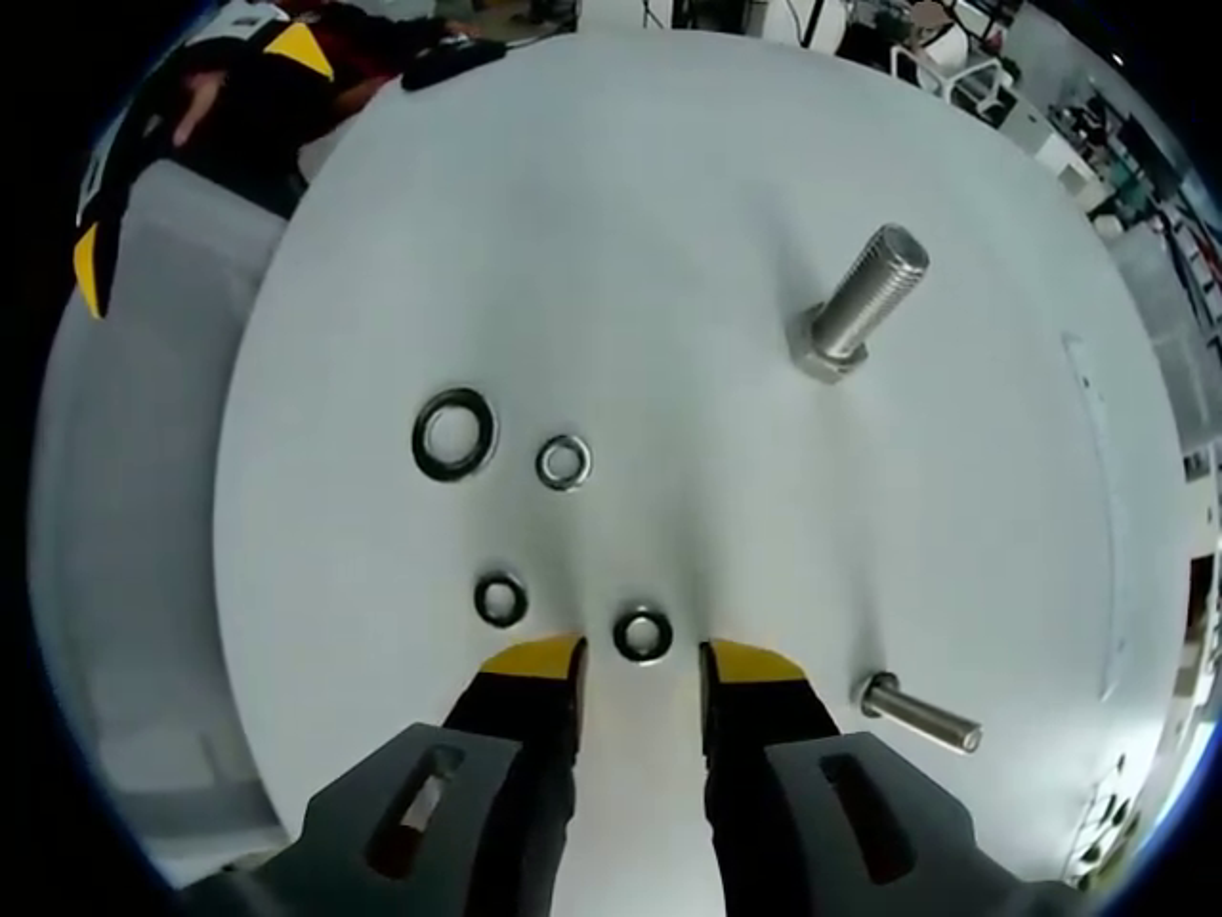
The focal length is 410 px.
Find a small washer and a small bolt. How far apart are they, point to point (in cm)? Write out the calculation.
Small washer: pixel (644, 633), depth ≈ 12.2 cm
Small bolt: pixel (921, 713), depth ≈ 8.1 cm
Gap in the image plane ≈ 8.6 cm
Depth gap = 12.2 − 8.1 = 4.1 cm
Straight-line distance = √(gap in the image plane² + depth gap²) = √(8.6² + 4.1²) = 9.5 cm
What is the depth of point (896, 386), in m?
0.141
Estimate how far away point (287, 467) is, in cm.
13.6
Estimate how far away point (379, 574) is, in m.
0.126
